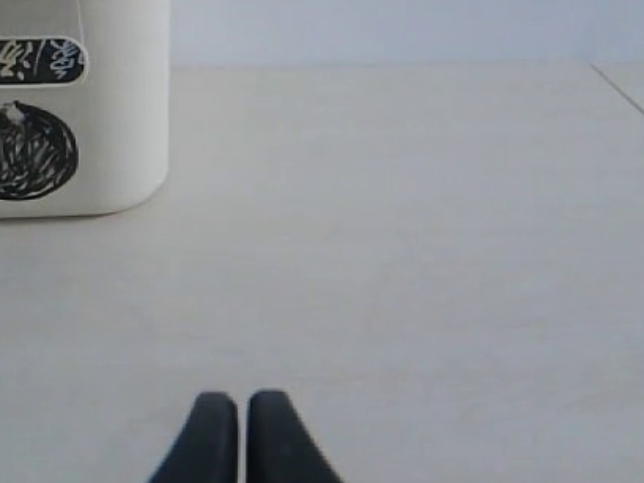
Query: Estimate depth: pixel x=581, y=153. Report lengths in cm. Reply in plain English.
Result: Around 56.4 centimeters.
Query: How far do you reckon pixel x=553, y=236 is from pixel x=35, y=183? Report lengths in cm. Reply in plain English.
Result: Roughly 30.5 centimeters.
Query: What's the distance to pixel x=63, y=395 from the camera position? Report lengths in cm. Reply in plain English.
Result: 34.5 centimeters, roughly.
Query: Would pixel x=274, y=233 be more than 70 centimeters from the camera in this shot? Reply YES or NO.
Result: NO.
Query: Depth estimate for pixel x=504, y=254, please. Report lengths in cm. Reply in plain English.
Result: About 45.8 centimeters from the camera.
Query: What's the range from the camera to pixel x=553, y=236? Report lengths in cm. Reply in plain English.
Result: It's about 47.6 centimeters away.
